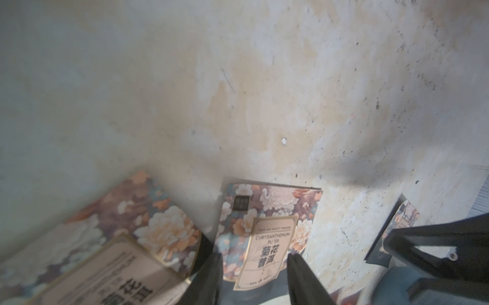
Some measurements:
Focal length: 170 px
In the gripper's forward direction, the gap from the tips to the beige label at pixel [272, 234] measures 2.1 centimeters.
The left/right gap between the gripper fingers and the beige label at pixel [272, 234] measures 1.5 centimeters right.
